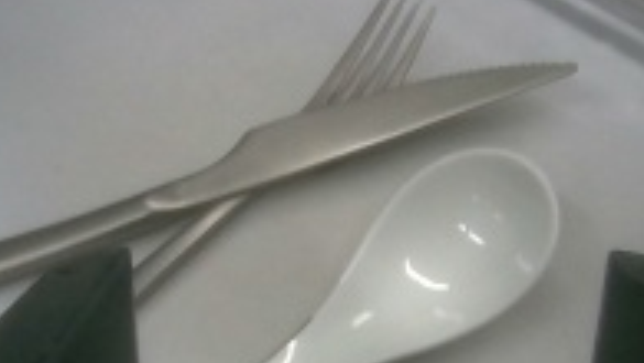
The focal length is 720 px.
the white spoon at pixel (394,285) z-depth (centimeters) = 18.0
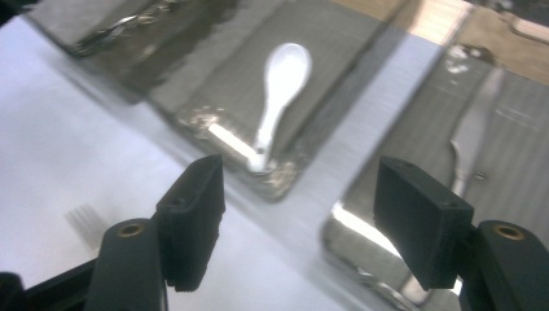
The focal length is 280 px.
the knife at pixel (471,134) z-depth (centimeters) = 24.8
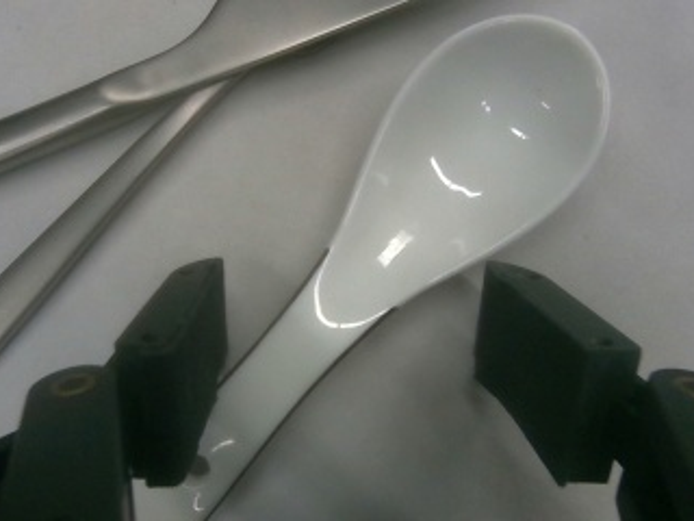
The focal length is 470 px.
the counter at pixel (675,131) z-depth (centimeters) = 12.4
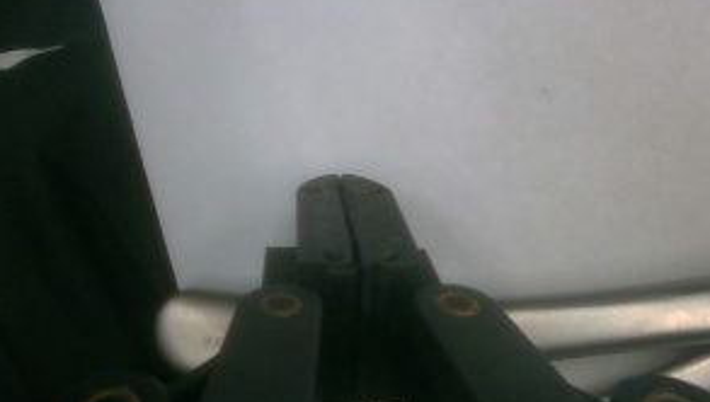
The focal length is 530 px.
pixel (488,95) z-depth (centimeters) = 11.7
